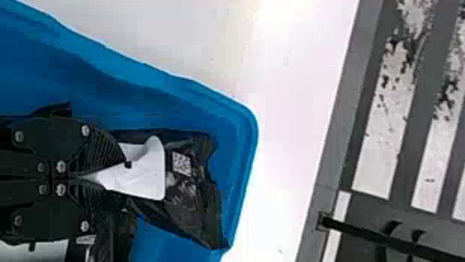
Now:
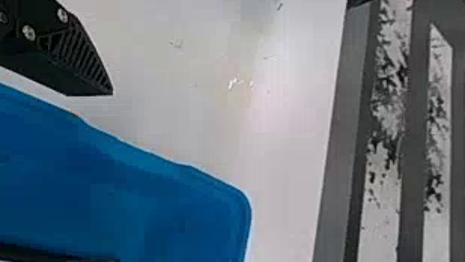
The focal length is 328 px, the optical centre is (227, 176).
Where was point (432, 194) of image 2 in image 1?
[444, 102]
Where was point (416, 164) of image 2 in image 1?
[434, 68]
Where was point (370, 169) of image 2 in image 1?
[385, 72]
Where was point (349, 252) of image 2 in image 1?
[350, 158]
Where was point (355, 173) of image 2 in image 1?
[368, 77]
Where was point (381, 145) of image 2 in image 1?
[401, 45]
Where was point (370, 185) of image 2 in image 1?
[382, 91]
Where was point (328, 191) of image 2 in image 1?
[337, 96]
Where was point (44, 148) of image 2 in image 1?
[20, 55]
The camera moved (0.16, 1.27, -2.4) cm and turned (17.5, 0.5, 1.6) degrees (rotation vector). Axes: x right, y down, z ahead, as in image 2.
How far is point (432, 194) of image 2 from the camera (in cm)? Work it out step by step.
Match in image 1: (444, 102)
Lens distortion: small
Corrected for the turn = (444, 102) rotated by (-17.5, -0.5, -1.6) degrees = (434, 198)
Shift in y = 198 - 194 = 4 px, too small to triangulate
Depth ~ 237.2 cm
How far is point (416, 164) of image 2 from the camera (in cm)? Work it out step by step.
Match in image 1: (434, 68)
Lens distortion: small
Corrected for the turn = (434, 68) rotated by (-17.5, -0.5, -1.6) degrees = (418, 167)
Shift in y = 167 - 164 = 3 px, too small to triangulate
Depth ~ 227.9 cm
